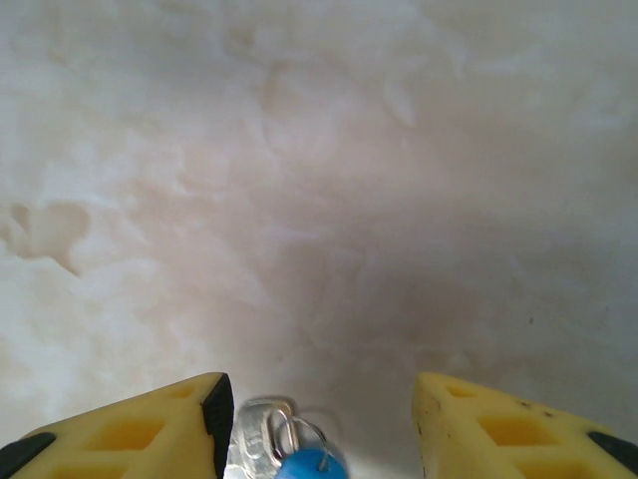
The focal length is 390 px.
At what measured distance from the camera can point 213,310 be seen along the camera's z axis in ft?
0.45

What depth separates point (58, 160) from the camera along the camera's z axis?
16.0cm

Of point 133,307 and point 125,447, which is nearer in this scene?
point 125,447

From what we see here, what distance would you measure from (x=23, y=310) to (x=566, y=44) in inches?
8.59

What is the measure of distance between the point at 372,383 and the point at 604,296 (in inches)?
2.86

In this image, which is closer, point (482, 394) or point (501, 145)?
point (482, 394)

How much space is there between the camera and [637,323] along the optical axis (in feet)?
0.36

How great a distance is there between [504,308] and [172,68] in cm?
15.1

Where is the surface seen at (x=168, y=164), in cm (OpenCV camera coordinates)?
(-5.7, -3.0, 14.9)

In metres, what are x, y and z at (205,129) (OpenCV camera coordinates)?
(-0.043, -0.043, 0.148)

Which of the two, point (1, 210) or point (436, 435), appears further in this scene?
point (1, 210)

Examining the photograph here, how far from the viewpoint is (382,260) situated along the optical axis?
127mm

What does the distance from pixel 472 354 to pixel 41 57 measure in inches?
8.32

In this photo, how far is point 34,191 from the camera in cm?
16.0

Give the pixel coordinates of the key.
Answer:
(300, 465)

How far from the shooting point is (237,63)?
0.15 metres

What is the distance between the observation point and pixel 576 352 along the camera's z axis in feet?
0.37

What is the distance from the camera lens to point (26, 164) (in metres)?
0.16
